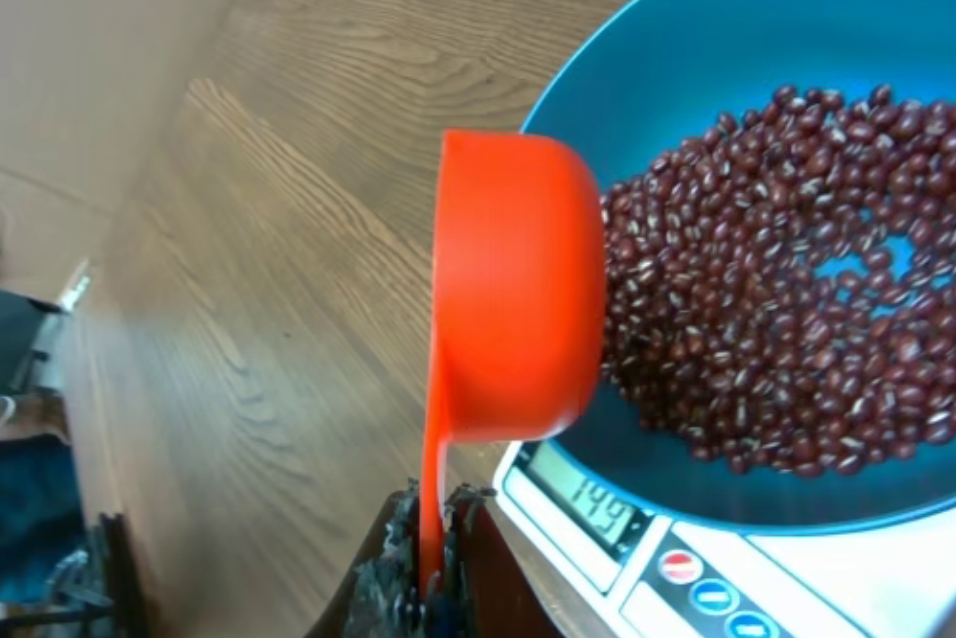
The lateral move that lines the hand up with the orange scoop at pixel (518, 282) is 0.011m right.
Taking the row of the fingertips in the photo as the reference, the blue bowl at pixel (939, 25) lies above it.
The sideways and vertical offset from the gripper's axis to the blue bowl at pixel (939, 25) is 0.136m right and 0.069m up.
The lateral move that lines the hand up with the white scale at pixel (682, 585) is 0.082m right.
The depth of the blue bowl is 0.172m.
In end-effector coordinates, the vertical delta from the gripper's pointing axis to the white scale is 0.114m down.
